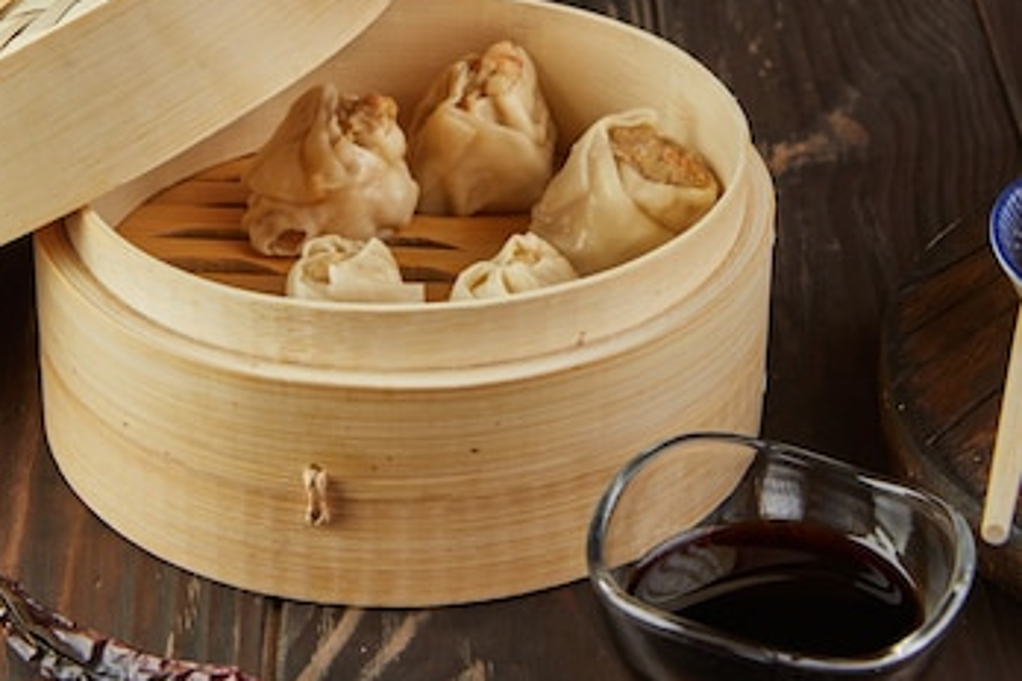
[request] How far from the steamed dumpling in steamer at (624, 192) is the glass bowl at (773, 591)?
(A) 0.17 meters
(B) 0.66 meters
(C) 0.34 meters
[reply] (A)
[request] Estimate depth: the glass bowl at (773, 591).
(A) 0.39 meters
(B) 0.61 meters
(C) 0.96 meters
[reply] (C)
[request] How far off is the steamed dumpling in steamer at (624, 192) from whoever took this picture?
(A) 0.52 meters
(B) 0.24 meters
(C) 2.37 meters
(D) 1.11 meters
[reply] (D)
[request] Can you estimate how far the surface at (83, 582) is from the surface at (873, 66)?
(A) 0.41 meters
(B) 0.22 meters
[reply] (A)
[request] Do you think the surface at (873, 66) or the surface at (83, 582) is closer to the camera?
(A) the surface at (83, 582)
(B) the surface at (873, 66)
[reply] (A)
